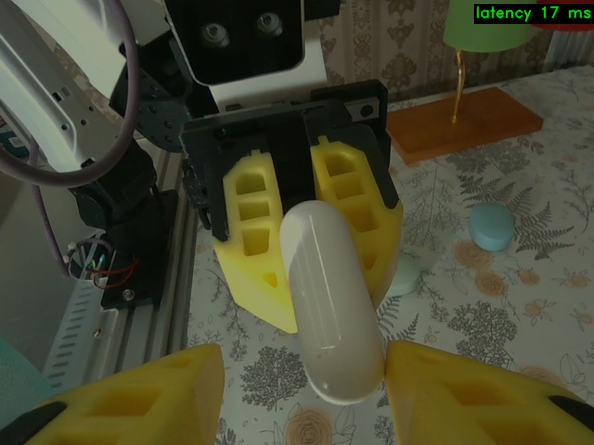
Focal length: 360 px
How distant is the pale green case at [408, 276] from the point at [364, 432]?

15.4 centimetres.

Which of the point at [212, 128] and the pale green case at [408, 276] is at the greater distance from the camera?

The pale green case at [408, 276].

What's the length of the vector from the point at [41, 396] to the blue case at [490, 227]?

46.6 centimetres.

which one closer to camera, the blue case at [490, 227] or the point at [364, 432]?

The point at [364, 432].

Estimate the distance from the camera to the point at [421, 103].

63.9 centimetres.

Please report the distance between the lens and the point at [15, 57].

29.7 centimetres.

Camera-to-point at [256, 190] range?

13.9 centimetres.

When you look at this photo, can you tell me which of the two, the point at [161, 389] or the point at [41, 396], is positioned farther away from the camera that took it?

The point at [41, 396].

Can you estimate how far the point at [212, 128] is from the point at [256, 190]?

3.4 centimetres.

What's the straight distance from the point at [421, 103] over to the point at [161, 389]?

66.5 centimetres.

